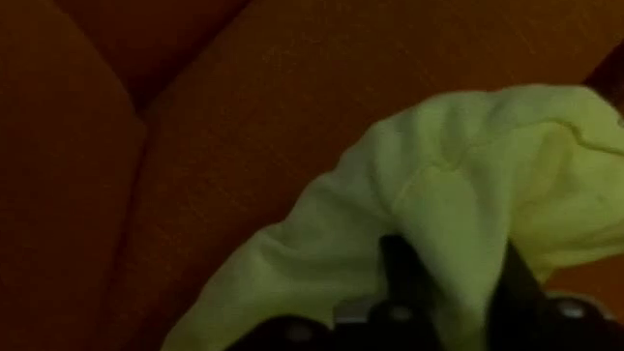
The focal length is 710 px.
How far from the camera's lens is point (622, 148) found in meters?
0.16

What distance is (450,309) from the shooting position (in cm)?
14.7

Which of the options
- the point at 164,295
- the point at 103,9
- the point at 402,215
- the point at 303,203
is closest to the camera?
the point at 402,215

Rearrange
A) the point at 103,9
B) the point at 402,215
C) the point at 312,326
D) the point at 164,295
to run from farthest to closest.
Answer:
the point at 103,9 → the point at 164,295 → the point at 402,215 → the point at 312,326

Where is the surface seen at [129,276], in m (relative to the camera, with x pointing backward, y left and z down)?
(-0.232, 0.060, 0.033)

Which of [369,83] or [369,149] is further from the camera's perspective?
[369,83]

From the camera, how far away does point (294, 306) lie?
17.5 centimetres

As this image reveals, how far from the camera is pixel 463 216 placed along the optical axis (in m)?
0.15

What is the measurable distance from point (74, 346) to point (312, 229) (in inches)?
2.86

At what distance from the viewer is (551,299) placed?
131 millimetres

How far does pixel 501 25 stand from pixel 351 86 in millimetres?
53

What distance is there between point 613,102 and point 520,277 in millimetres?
144

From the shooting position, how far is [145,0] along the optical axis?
39.5 centimetres

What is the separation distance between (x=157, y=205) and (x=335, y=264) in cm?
9.3

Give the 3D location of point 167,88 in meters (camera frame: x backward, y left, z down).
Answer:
(-0.397, 0.080, -0.048)

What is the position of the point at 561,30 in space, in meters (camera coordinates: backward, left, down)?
(-0.239, -0.084, -0.049)

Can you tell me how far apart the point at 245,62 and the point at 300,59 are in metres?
0.04

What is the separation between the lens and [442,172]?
0.533 feet

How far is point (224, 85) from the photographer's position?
27.2 cm

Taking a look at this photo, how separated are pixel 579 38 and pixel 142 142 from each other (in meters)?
0.18

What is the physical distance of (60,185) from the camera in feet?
0.71

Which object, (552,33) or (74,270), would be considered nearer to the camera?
(74,270)

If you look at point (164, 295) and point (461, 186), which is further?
point (164, 295)
